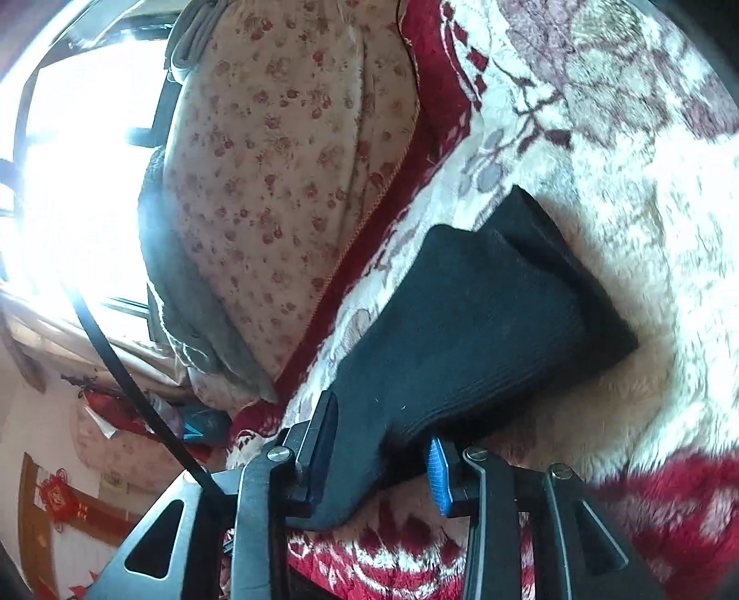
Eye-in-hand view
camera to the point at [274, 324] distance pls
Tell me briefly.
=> The depth is 62.5 centimeters.
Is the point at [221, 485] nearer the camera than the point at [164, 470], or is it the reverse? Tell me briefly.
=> Looks like the point at [221, 485].
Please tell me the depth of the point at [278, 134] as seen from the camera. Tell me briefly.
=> 40.9 centimeters, roughly.
